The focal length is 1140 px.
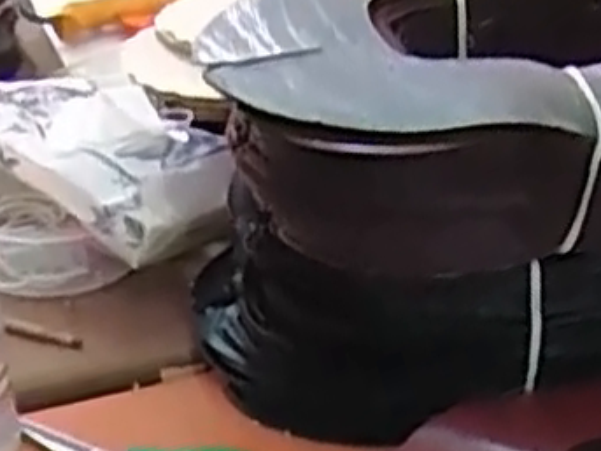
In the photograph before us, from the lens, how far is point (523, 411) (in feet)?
1.984

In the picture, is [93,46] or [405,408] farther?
[93,46]

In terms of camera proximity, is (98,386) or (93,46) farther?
(93,46)

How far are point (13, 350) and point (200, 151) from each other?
171mm

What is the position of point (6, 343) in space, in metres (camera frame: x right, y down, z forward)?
(-0.184, 0.073, 0.717)

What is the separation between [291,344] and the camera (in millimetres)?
651

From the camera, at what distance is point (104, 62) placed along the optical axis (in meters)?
0.954

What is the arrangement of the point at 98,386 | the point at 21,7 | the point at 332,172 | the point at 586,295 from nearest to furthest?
1. the point at 332,172
2. the point at 586,295
3. the point at 98,386
4. the point at 21,7

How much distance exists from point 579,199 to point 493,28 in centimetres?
13.8

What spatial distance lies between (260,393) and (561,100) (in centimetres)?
24.5

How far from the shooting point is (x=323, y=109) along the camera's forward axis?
0.547 metres

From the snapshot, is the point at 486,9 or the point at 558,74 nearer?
the point at 558,74

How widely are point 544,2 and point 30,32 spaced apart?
53.1cm

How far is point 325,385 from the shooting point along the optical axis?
65.1 centimetres

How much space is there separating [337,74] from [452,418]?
186 mm

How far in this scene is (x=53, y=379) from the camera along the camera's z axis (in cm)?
71.1

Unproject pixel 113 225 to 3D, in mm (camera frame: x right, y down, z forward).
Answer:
(-115, 0, 705)

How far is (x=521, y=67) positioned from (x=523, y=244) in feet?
0.302

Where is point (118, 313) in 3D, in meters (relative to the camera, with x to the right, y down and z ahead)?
(-0.118, 0.057, 0.743)

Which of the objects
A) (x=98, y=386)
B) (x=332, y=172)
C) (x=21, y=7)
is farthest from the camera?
(x=21, y=7)

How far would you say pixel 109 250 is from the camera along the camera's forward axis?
0.725m

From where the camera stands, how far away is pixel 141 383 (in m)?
0.704

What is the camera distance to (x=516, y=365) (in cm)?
64.5
